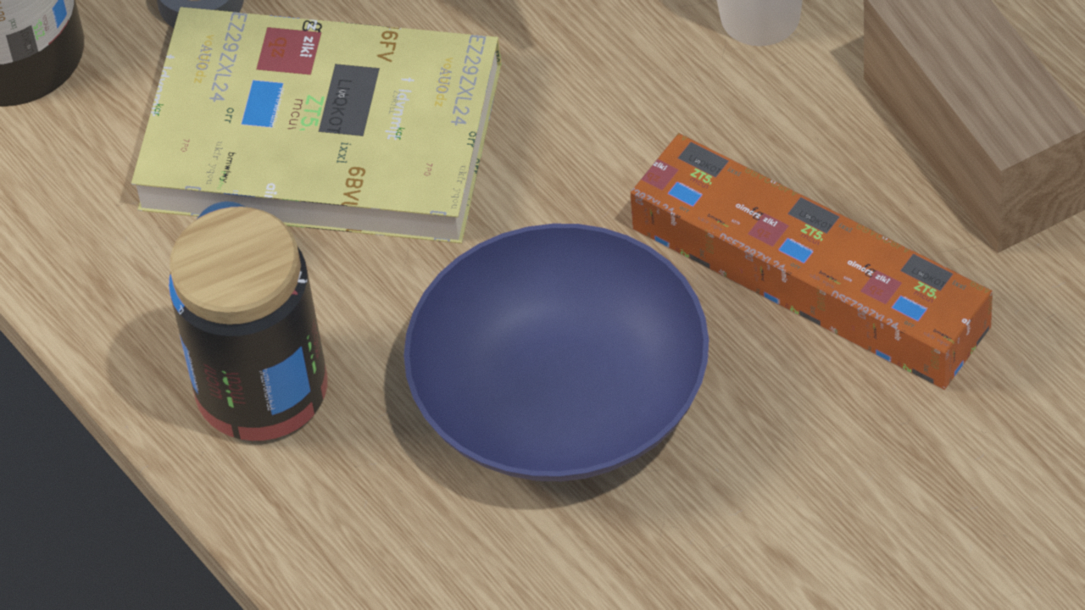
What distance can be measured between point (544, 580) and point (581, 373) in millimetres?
131

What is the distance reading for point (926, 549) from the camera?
7.307 ft

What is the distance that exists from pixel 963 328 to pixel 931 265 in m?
0.045

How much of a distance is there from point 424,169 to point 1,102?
0.263 metres

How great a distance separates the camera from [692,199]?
91.45 inches

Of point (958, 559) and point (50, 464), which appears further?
point (50, 464)

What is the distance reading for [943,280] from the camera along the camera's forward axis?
2.281m

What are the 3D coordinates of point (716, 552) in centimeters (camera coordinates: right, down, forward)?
(9.3, 13.3, 223.4)

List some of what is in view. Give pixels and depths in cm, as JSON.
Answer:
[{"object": "box", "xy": [812, 260], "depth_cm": 229.4}, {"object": "jar", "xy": [247, 324], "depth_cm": 220.2}]

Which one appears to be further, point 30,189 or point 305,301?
point 30,189

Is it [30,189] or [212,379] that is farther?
[30,189]

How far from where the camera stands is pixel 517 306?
2.322 meters

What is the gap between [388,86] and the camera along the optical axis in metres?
2.395

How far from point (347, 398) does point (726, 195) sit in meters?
0.239

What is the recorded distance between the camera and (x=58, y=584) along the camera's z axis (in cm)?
302.1

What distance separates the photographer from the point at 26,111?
243.5cm

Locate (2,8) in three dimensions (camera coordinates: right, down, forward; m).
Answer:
(-0.305, -0.168, 2.366)

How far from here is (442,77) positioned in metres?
2.396
